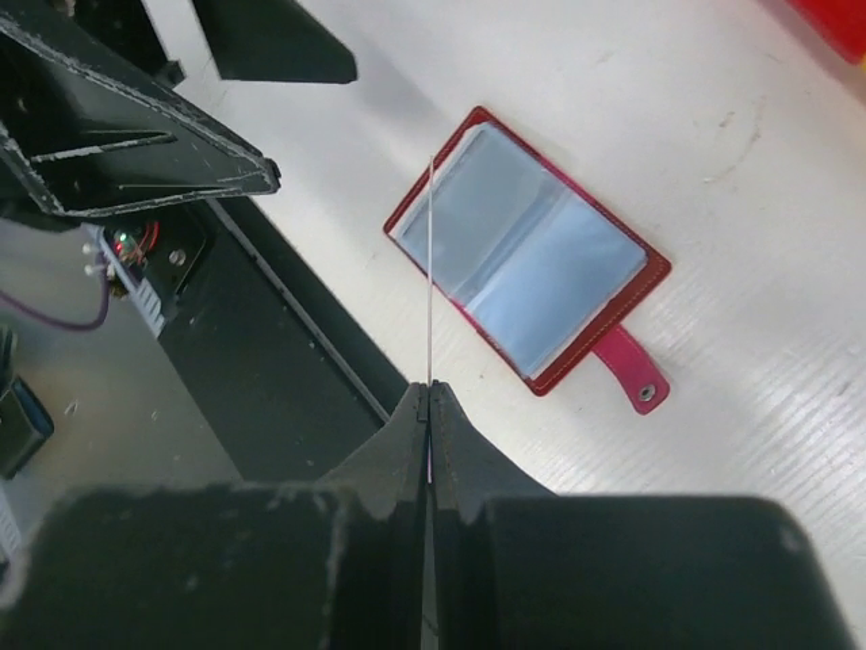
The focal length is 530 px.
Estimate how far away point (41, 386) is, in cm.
58.2
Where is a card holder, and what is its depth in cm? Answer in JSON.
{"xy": [536, 263], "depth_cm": 30.5}
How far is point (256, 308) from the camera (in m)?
0.423
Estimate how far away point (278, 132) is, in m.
0.420
